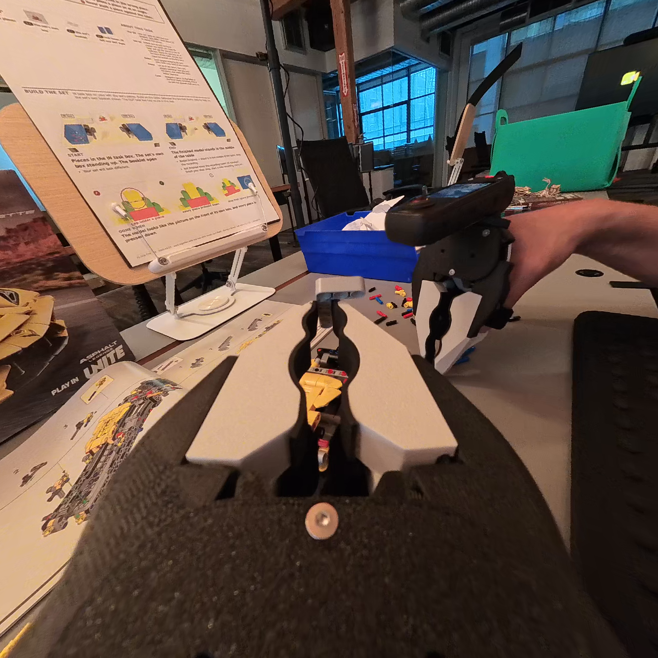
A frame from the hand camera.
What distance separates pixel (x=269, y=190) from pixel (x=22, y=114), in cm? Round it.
33 cm
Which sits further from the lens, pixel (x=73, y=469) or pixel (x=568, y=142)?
pixel (x=568, y=142)
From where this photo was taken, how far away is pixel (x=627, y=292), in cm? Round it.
39 cm
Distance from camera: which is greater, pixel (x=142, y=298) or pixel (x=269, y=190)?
pixel (x=142, y=298)
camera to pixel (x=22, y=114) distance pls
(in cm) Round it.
33 cm
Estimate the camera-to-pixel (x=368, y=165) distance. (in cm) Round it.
345 cm
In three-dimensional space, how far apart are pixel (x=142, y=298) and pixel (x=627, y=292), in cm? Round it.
213 cm
